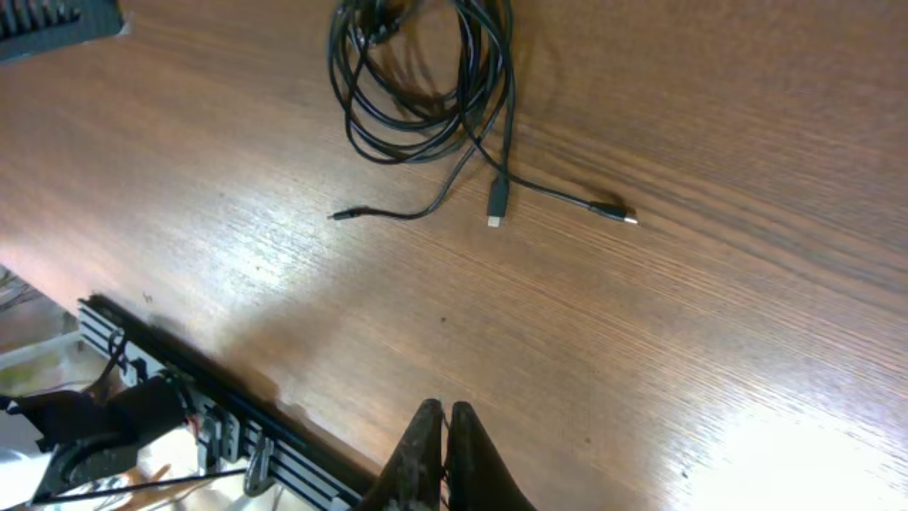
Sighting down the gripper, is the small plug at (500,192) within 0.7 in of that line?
Nope.
